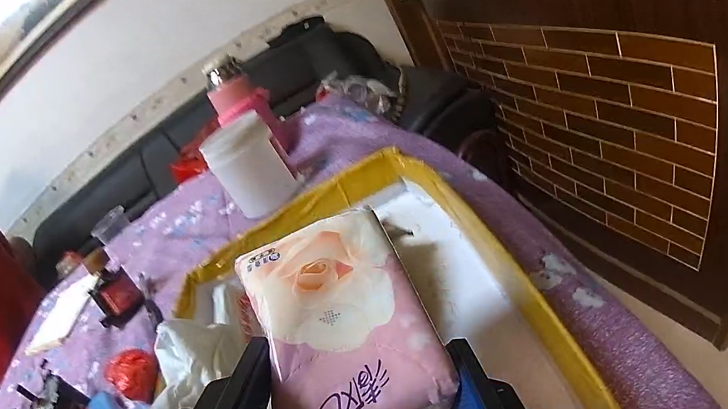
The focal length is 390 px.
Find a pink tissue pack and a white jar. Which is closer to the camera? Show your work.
Pink tissue pack: pixel (359, 361), depth ≈ 10.3 cm
White jar: pixel (241, 155), depth ≈ 41.1 cm
Compare the depths: 10.3 < 41.1
Closer to the camera: pink tissue pack
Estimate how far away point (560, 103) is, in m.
0.796
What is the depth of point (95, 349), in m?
0.400
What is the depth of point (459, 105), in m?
1.109
